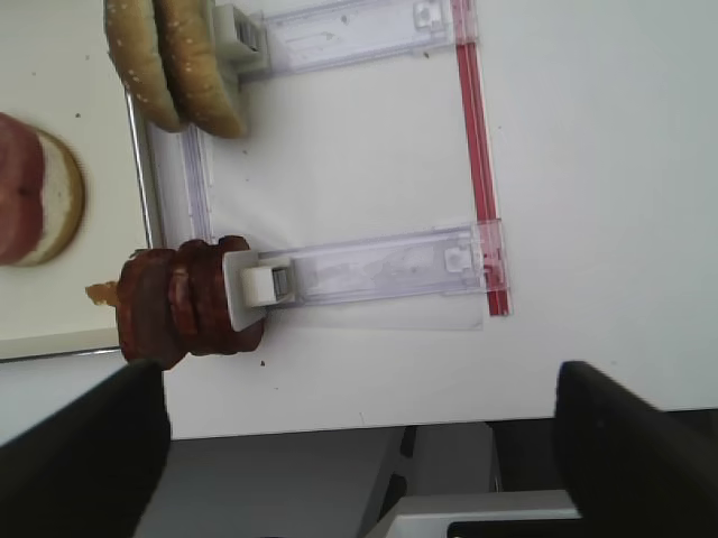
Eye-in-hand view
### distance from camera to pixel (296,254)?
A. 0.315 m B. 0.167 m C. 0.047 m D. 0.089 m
A.

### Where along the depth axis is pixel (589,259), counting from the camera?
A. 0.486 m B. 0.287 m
B.

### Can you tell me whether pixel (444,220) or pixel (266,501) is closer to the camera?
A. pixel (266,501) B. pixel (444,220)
B.

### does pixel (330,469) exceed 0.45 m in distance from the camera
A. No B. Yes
B.

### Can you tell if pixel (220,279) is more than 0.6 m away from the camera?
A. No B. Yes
A.

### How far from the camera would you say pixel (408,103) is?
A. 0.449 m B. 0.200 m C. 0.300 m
C.

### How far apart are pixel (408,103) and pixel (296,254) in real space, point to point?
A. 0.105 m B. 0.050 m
A.

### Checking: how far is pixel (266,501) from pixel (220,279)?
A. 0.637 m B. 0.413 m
B.

